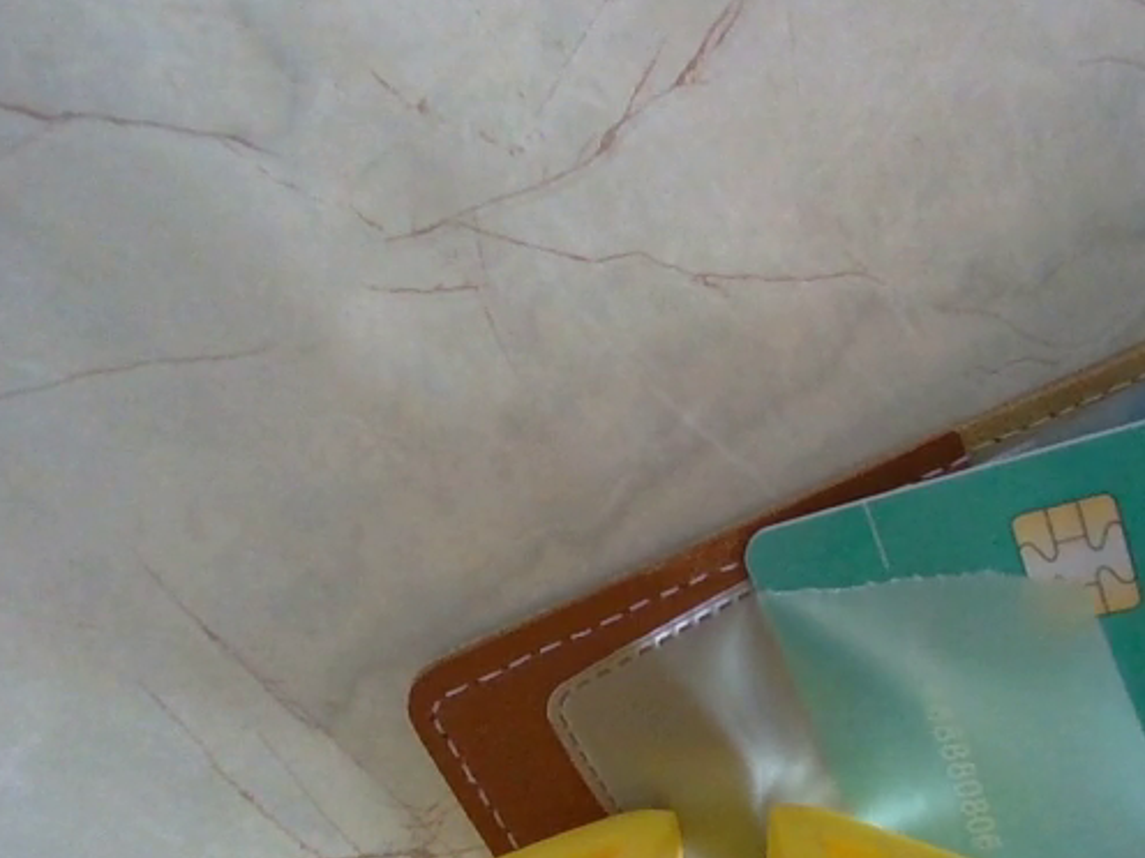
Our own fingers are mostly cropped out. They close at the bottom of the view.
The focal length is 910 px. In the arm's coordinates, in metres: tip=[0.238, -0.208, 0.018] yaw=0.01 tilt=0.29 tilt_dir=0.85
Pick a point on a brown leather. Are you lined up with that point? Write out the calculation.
Brown leather: at (481, 702)
Spot straight below the gripper: (719, 853)
Offset right in the image ~ -0.022 m
Offset up in the image ~ 0.018 m
Image right, in the arm's axes = (cos(yaw), sin(yaw)) = (cos(0.01), sin(0.01)) = (1.000, 0.010)
Image up, in the arm's axes = (-sin(yaw), cos(yaw)) = (-0.010, 1.000)
Move = offset right * image right + offset up * image up = -0.022 * (1.000, 0.010) + 0.018 * (-0.010, 1.000) = (-0.022, 0.018) m
Goal = tip + move = (0.238, -0.208) + (-0.022, 0.018) = (0.216, -0.190) m
Length of the move = sqrt((-0.022)**2 + 0.018**2) = 0.028 m
Lined up (within 0.02 m)? 0.028 >= 0.02, so no
